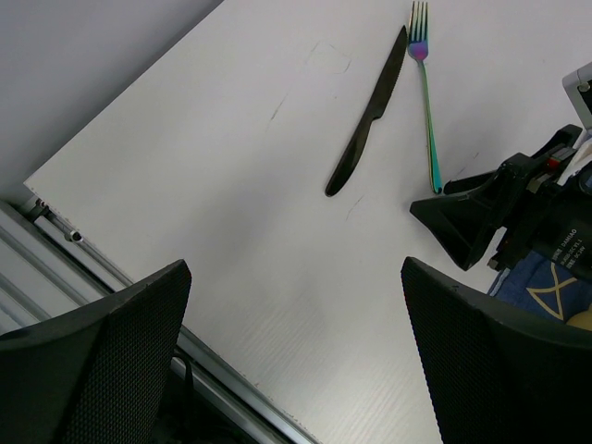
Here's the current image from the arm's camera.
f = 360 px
Depth of the point at 332,296 from the viewer in mm? Just the number.

342

Could you estimate how far the point at 494,199 is from the camera in mm? Just the number.

261

Estimate the camera's range to the point at 112,40. Measure in mm. Just the number.

333

The point at 32,68 is how far from the camera in mm? Just the number.

289

Can you tell how far the point at 116,211 is from the camera in mm? Just the number.

337

